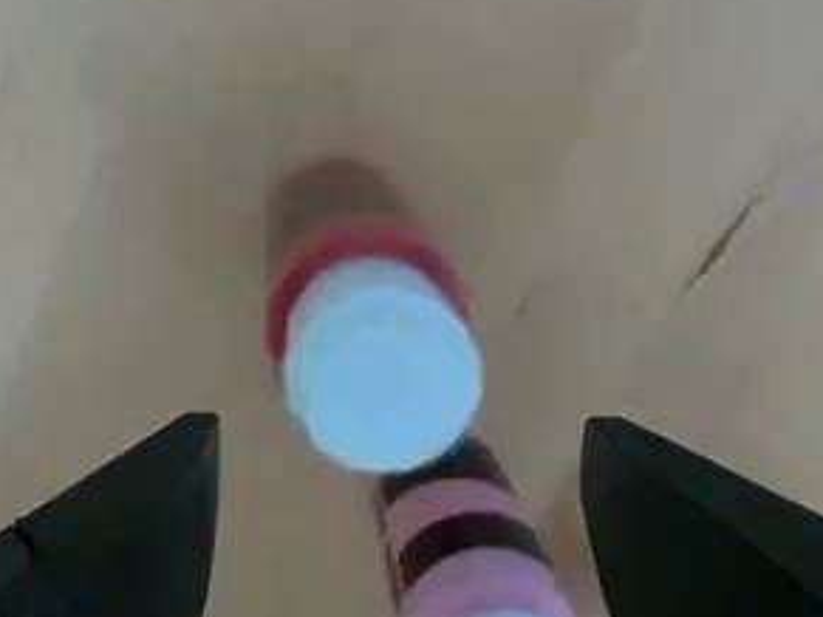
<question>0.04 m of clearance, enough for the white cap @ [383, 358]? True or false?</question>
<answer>True</answer>
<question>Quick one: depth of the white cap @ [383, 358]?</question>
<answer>About 12.6 cm</answer>
